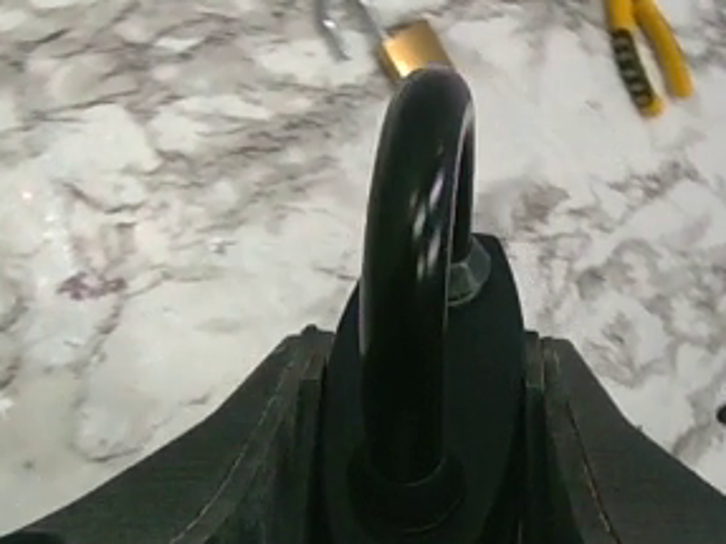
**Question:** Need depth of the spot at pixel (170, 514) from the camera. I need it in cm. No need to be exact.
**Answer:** 9 cm

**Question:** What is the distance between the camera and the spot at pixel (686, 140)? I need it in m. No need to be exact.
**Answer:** 0.65 m

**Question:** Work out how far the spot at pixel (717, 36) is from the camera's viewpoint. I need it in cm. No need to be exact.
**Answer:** 70 cm

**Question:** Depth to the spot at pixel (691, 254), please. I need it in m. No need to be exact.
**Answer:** 0.63 m

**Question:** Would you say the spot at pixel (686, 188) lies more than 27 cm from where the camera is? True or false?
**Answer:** True

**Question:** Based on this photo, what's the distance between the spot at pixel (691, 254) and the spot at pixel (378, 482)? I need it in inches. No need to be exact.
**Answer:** 22 in

